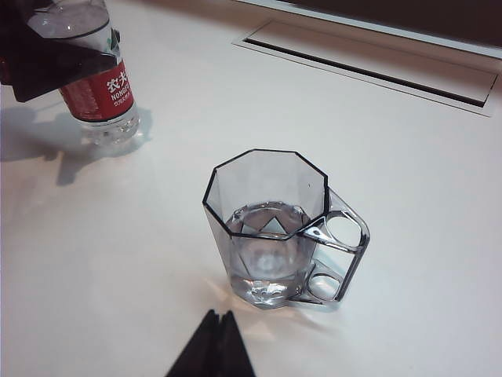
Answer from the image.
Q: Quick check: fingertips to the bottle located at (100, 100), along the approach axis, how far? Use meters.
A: 0.265 meters.
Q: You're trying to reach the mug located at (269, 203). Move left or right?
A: Easy: right.
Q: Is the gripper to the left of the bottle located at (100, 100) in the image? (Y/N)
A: N
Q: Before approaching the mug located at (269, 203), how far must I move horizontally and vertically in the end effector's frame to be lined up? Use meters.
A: Go 0.016 meters right and 0.075 meters down.
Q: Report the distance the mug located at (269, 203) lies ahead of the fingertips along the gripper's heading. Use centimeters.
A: Close to 17.0 centimeters.
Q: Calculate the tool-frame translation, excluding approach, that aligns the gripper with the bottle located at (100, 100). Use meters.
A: Move 0.143 meters left and 0.025 meters down.
